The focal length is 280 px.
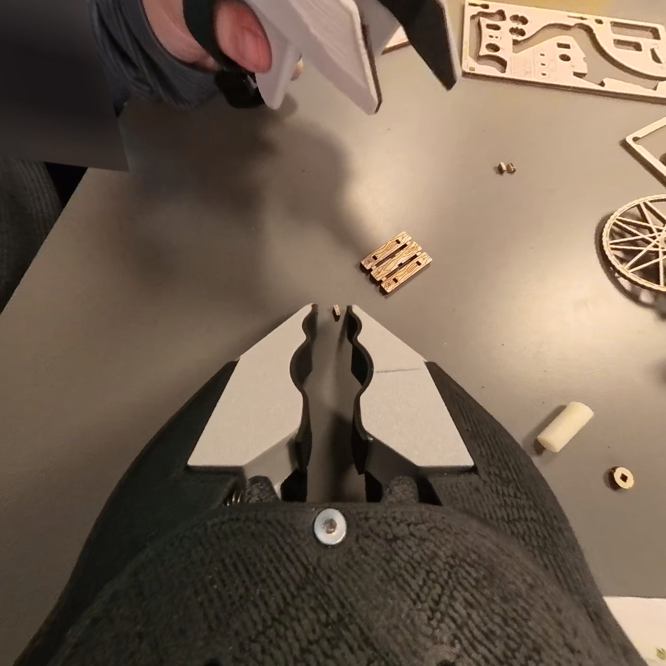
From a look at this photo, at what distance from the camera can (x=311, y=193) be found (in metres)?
0.179

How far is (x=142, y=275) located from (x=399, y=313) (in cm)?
14.7

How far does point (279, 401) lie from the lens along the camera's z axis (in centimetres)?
8.1

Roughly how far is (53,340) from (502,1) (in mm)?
423

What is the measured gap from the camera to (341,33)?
90 millimetres

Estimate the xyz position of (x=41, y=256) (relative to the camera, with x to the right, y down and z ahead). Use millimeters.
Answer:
(-167, -44, 160)

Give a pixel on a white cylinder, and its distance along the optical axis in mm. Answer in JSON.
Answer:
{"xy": [565, 430], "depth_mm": 132}

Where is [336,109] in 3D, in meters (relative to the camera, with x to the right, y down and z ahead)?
(0.003, -0.161, 0.200)

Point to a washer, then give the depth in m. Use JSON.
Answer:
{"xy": [621, 478], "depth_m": 0.135}

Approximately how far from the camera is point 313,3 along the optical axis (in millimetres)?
88

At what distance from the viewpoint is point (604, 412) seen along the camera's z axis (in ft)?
0.472

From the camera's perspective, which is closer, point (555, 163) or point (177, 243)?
point (177, 243)

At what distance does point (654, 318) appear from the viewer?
0.160 meters

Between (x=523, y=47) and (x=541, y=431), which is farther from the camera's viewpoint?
(x=523, y=47)

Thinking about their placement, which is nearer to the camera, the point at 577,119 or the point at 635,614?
the point at 635,614

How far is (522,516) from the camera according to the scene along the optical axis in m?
0.055

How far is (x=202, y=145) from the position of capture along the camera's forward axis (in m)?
0.187

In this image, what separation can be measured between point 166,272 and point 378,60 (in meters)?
0.227

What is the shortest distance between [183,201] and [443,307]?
170 millimetres
